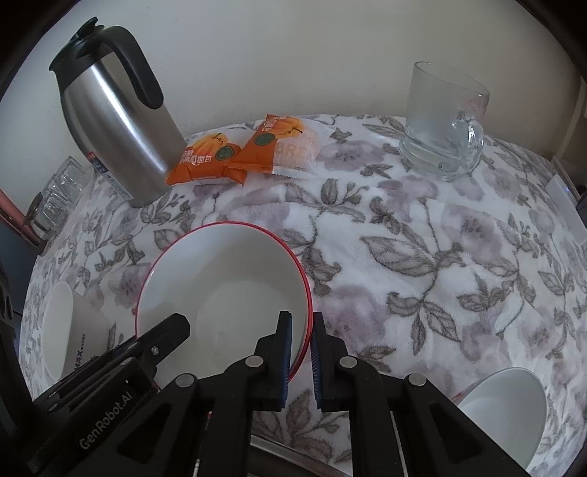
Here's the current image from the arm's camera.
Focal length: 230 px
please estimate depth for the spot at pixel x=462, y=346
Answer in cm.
Roughly 13.0 cm.
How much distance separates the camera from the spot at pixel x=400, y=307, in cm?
Roughly 15.4 cm.
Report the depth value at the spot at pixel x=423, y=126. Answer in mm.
Roughly 166 mm.
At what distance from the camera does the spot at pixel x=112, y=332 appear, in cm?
Roughly 18.0 cm.
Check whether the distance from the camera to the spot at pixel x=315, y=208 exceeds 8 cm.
Yes.
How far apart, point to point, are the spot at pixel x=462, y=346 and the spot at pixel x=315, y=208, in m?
Roughly 0.171 m.
